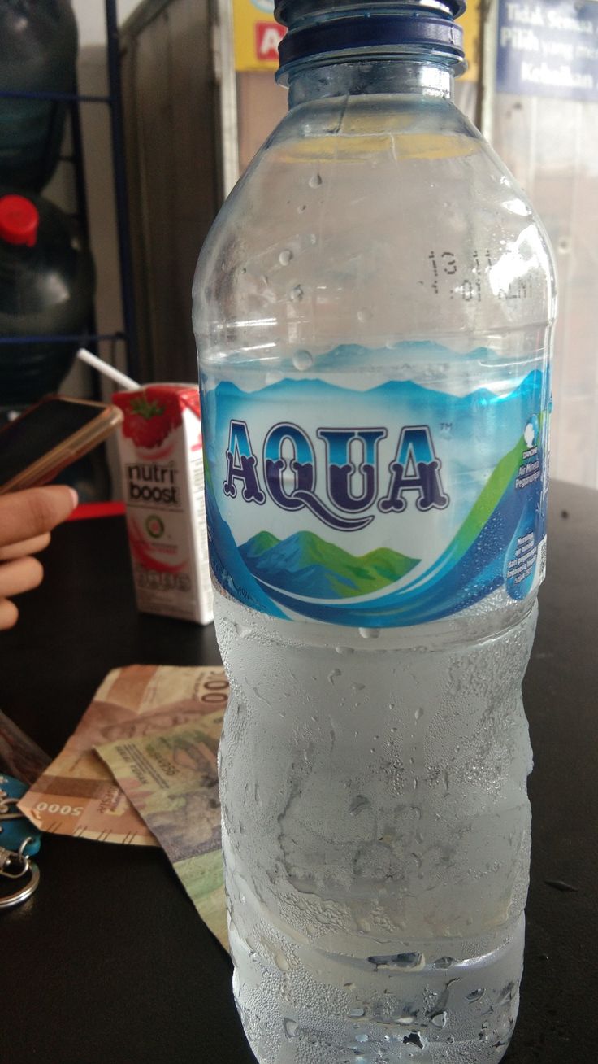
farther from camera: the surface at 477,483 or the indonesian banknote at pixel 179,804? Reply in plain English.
The indonesian banknote at pixel 179,804 is further away.
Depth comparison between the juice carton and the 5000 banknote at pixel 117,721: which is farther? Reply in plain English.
It would be the juice carton.
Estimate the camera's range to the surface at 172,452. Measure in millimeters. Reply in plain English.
It's about 590 mm away.
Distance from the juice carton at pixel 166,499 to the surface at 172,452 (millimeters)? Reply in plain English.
Roughly 27 mm.
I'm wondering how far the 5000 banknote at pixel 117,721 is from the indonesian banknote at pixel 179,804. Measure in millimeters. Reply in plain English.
Approximately 77 mm.
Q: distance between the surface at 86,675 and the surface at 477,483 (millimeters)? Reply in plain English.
roughly 294 mm
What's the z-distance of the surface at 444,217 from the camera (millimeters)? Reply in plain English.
The surface at 444,217 sits about 325 mm away.
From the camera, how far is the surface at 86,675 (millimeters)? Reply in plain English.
The surface at 86,675 sits about 543 mm away.
